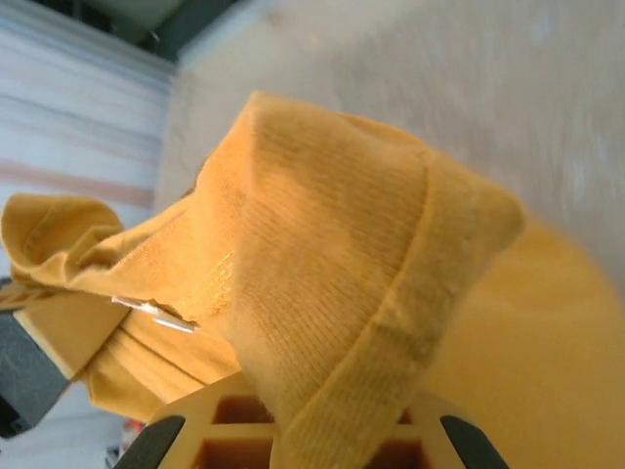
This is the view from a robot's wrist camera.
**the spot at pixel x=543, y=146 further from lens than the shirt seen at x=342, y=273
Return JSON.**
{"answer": true}

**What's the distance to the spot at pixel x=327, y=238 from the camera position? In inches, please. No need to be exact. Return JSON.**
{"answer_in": 3}

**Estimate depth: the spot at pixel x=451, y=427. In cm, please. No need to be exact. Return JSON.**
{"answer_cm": 6}

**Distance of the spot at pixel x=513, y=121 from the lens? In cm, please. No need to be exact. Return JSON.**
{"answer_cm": 24}

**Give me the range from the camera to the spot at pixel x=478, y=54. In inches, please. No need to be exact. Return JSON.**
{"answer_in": 10}

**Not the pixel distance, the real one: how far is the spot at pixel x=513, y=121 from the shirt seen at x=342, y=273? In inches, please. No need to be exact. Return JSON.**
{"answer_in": 9}

